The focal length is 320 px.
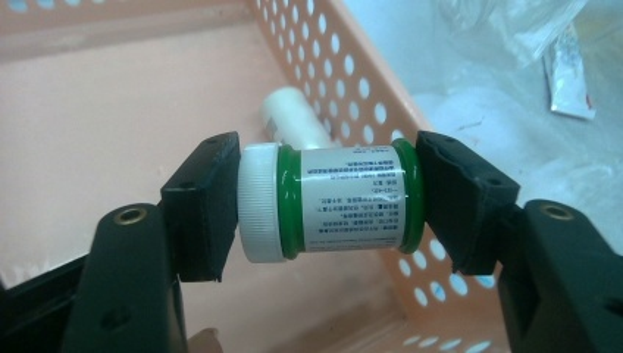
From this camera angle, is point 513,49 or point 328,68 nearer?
point 328,68

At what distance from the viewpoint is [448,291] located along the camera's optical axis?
13.1cm

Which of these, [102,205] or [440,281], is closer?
[440,281]

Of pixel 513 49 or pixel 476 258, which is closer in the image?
pixel 476 258

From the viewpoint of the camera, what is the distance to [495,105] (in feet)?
0.814

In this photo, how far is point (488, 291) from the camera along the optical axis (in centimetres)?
10.3

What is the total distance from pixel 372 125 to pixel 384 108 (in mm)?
13

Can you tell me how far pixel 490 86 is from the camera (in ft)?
0.840

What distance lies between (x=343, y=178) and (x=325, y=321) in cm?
10.1

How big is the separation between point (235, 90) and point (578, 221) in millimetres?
199

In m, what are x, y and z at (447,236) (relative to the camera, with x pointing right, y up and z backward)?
(0.036, -0.016, -0.084)

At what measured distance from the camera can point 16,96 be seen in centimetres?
19.4

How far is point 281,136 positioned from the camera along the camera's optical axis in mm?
179

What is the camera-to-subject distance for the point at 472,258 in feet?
0.249

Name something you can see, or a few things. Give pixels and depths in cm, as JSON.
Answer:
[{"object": "white tube", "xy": [294, 119], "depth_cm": 17.8}, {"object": "small sachet", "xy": [567, 81], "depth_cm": 25.8}, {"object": "small green jar", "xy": [346, 200], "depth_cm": 8.9}, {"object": "pink basket", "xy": [110, 124], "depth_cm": 19.5}]

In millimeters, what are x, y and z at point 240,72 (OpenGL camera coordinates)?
(-51, 74, -227)

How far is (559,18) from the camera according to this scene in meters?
0.286

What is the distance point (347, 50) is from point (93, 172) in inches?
6.06
